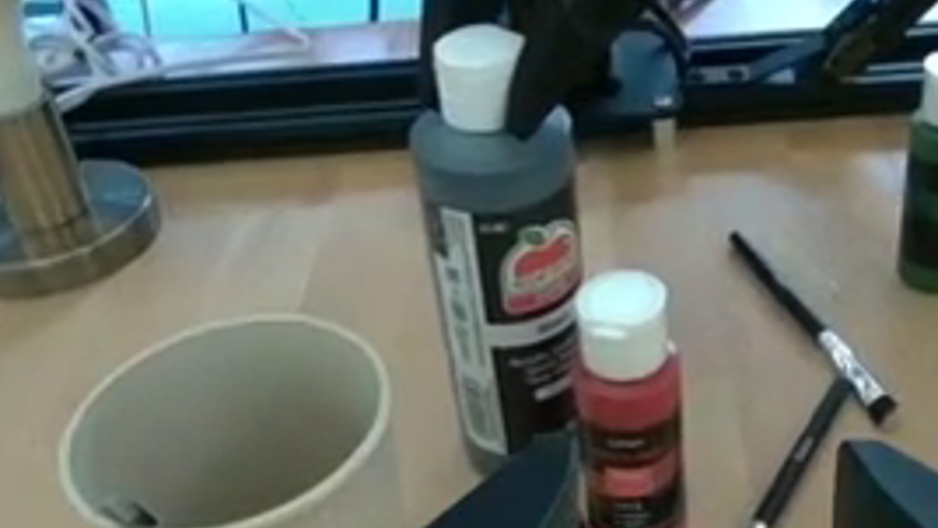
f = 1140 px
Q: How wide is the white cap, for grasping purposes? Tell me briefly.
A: It measures about 0.025 m.
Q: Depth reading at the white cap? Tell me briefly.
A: The white cap sits about 0.325 m away.
